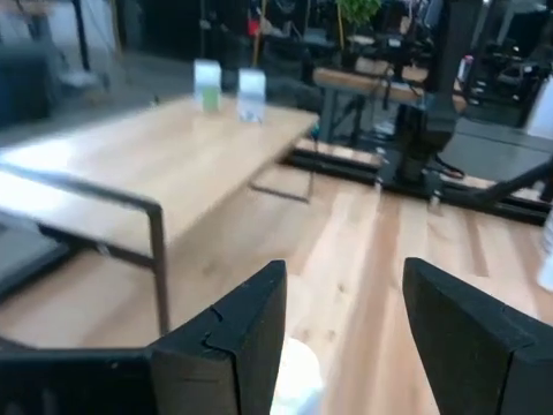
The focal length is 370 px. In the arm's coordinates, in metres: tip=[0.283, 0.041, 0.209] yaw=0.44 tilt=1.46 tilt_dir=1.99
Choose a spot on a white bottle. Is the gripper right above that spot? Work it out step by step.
White bottle: at (297, 375)
Where the gripper would land: below the picture
Error right in the picture ≈ 0.004 m
Error up in the picture ≈ 0.078 m
Picture right, in the arm's axes = (cos(yaw), sin(yaw)) = (cos(0.44), sin(0.44)) = (0.905, 0.426)
Picture up, in the arm's axes = (-sin(yaw), cos(yaw)) = (-0.426, 0.905)
Move = error right · picture right + error up · picture up = 0.004 · (0.905, 0.426) + 0.078 · (-0.426, 0.905) = (-0.030, 0.072) m
Target = tip + move = (0.283, 0.041) + (-0.030, 0.072) = (0.253, 0.113) m
Distance to move = √((-0.030)² + 0.072²) = 0.078 m
Lined up (within 0.02 m)? 0.078 ≥ 0.02, so no
